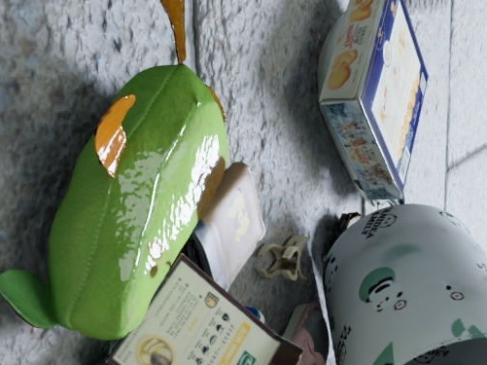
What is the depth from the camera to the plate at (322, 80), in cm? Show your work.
Edges: (341, 12), (363, 203)
True size across the line of sight ≈ 22.6 cm
Size in pixels = √((363 - 341)² + (203 - 12)²) = 192 px
Focal length ≈ 890 px
Depth = focal length × true size / size in pixels = 890 × 22.6 / 192 = 104.8 cm
